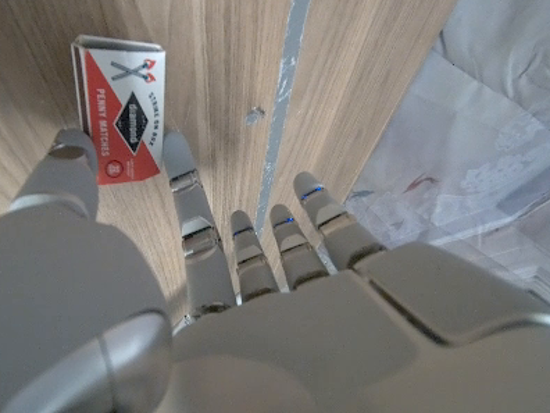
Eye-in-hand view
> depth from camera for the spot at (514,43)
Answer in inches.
14.6 in
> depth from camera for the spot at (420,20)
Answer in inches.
13.7 in
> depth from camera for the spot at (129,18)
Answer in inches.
5.1 in
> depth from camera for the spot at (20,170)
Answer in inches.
5.2 in
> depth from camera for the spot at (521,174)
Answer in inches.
16.5 in
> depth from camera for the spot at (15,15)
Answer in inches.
3.9 in
